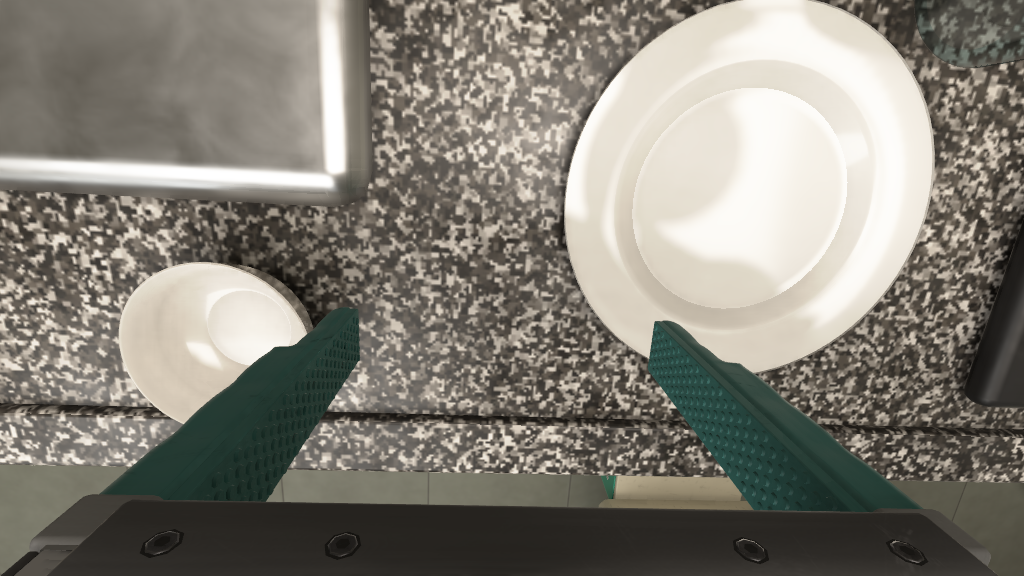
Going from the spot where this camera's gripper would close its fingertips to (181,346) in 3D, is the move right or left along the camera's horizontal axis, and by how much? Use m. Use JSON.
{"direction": "left", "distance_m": 0.236}

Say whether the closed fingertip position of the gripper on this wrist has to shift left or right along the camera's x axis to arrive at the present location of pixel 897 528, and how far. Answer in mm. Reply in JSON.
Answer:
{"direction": "right", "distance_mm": 63}

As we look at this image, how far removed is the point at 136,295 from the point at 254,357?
0.086 meters

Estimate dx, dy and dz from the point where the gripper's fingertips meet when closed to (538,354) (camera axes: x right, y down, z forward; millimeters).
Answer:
(23, 29, 161)

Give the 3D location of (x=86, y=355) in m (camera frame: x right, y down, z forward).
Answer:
(-0.320, 0.051, 0.351)

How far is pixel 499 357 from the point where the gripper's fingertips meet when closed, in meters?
0.163

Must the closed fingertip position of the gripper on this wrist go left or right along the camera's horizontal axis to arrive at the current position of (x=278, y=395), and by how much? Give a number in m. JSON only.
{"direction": "left", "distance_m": 0.061}

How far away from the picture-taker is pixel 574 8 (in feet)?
0.993

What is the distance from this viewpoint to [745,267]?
0.351 meters

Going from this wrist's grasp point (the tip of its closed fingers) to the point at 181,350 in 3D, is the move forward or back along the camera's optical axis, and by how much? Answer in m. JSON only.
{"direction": "forward", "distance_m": 0.128}

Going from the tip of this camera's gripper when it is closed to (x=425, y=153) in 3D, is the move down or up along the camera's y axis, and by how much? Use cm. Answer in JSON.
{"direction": "up", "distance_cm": 11.6}

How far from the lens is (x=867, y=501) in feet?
0.315

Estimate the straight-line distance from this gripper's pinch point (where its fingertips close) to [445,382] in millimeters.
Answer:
179

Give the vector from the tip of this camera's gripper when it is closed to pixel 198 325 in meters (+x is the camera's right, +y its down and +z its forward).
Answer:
(-0.226, 0.004, 0.132)

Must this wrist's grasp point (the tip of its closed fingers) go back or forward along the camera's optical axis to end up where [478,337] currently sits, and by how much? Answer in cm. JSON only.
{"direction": "forward", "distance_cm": 15.5}

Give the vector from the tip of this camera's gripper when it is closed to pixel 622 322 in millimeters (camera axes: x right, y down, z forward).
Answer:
(84, 3, 139)

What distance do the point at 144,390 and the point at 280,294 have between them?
11.7cm

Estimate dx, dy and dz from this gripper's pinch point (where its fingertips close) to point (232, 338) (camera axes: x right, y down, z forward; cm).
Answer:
(-20.5, 1.4, 13.8)

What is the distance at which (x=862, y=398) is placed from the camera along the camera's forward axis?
1.290ft

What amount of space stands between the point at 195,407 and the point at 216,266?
0.103m
